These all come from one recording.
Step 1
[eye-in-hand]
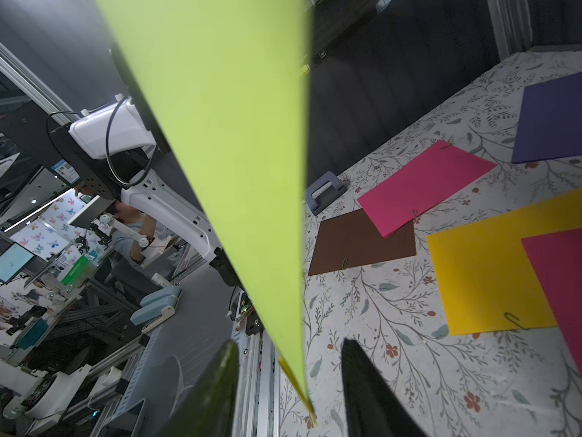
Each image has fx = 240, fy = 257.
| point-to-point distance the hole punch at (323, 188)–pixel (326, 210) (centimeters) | 6.0 |
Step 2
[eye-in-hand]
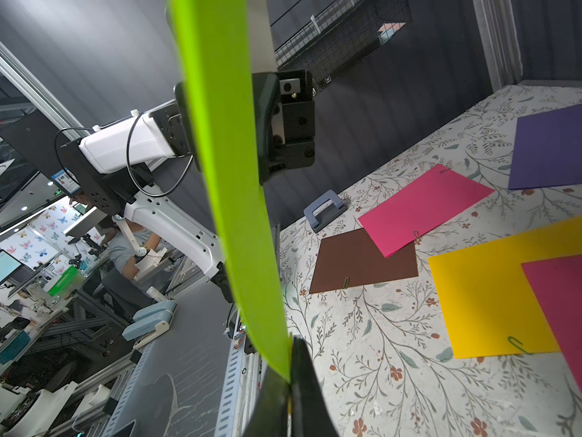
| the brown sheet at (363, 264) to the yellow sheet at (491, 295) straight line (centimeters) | 19.8 |
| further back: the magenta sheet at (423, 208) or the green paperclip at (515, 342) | magenta sheet |
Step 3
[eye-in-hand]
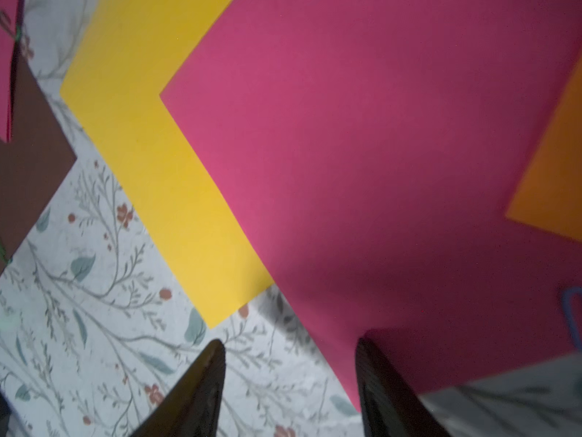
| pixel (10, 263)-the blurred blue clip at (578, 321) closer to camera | blurred blue clip at (578, 321) |
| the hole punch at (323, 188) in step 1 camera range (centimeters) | 64.7 |
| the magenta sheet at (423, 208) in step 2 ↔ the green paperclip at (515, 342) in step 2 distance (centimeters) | 25.6 |
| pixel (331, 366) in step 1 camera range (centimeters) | 34.3 |
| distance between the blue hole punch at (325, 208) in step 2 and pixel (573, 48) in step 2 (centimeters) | 57.0 |
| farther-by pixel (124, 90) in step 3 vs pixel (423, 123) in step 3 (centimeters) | 4.4 |
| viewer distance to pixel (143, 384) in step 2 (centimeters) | 62.1 |
